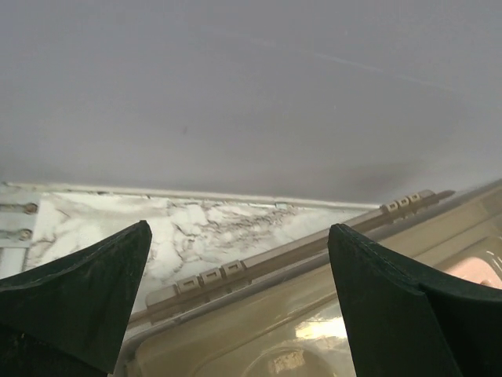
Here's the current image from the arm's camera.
<question>How far away is the lid at (278, 326) from the hand's fingertips (cm)?</question>
<answer>5.7 cm</answer>
